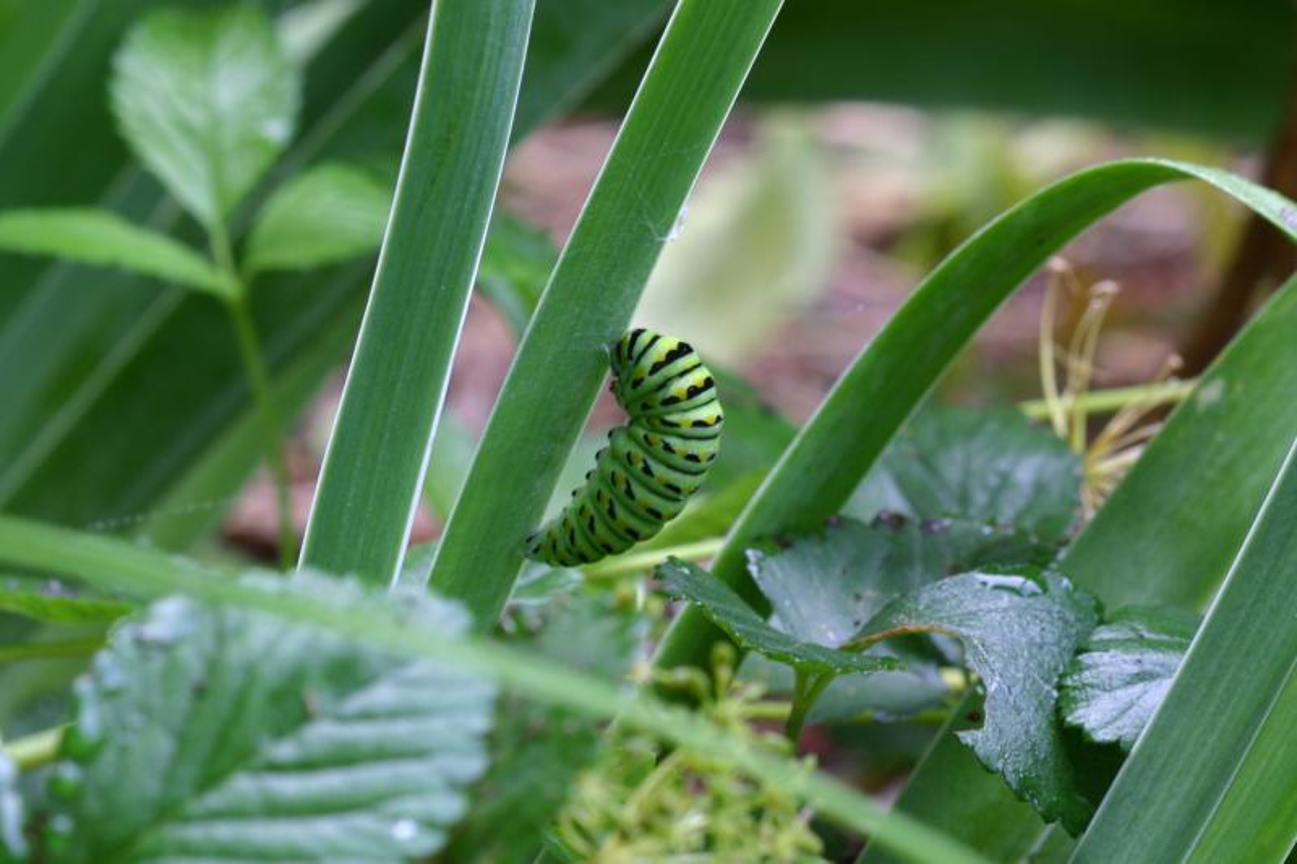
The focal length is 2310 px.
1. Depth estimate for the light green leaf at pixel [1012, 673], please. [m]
0.285
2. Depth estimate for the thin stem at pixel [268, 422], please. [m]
0.403
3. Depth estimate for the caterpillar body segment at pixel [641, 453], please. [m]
0.298
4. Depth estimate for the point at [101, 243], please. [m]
0.419
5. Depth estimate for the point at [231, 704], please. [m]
0.227
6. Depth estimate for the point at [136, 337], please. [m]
0.535
